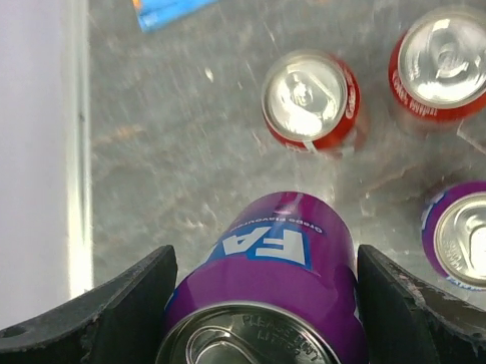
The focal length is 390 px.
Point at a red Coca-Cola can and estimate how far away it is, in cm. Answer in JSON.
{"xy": [316, 113], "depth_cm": 24.0}
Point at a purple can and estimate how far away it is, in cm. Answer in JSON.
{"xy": [262, 360], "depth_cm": 10.1}
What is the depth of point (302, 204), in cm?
15.8
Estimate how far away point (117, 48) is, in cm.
41.5
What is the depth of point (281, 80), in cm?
24.6
